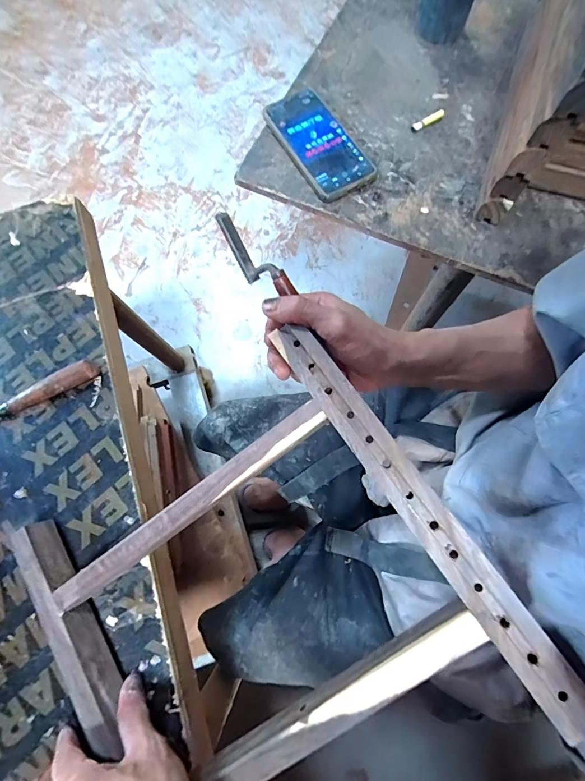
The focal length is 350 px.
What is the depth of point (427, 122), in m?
0.448
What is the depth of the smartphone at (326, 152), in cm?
44.5
